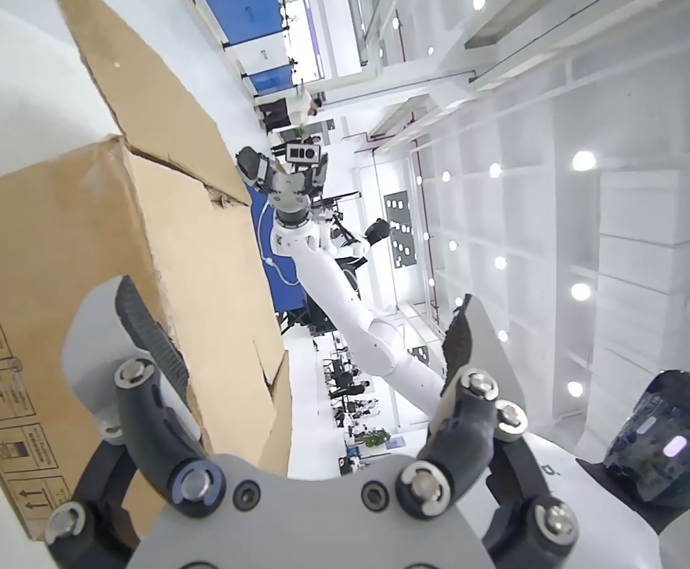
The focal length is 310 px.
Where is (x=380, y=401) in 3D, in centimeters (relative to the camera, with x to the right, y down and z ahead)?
(87.7, 292.7, 768.0)

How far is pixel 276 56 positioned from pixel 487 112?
392.1cm

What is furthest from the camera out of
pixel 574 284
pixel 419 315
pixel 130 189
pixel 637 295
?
pixel 419 315

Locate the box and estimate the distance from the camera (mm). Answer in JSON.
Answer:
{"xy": [75, 242], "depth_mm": 146}

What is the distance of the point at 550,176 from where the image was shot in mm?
4771

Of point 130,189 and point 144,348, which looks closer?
point 144,348

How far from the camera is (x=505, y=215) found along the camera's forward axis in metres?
5.851

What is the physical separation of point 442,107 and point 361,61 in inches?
77.91

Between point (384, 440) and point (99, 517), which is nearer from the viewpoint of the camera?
point (99, 517)

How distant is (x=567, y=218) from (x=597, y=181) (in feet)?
2.008

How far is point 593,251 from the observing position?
15.516 feet

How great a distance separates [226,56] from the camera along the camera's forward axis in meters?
4.511

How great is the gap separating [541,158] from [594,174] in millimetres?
739

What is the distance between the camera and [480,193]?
6352 mm

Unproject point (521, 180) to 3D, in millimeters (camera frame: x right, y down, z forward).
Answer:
(2959, -1741, 5321)

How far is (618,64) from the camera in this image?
3.657 meters

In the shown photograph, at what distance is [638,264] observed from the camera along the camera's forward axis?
160.50 inches

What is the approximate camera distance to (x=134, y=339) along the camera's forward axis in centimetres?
7.9
